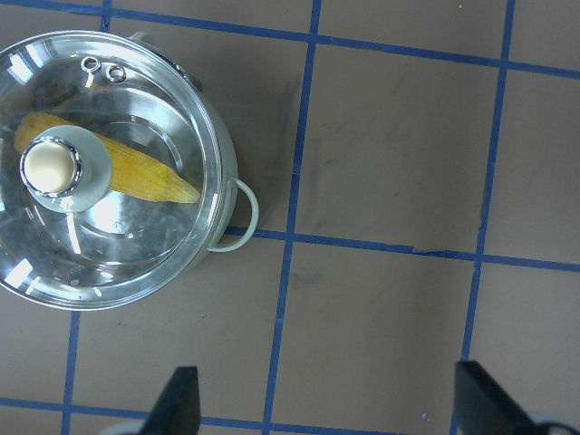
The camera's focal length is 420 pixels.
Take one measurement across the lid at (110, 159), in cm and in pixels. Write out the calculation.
Actual size ≈ 23.5 cm
Opposite edges: (110, 34), (110, 306)
Size in the image = 306 - 34 = 272 px
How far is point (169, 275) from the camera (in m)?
0.368
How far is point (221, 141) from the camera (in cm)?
38.3
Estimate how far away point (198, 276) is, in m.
0.509
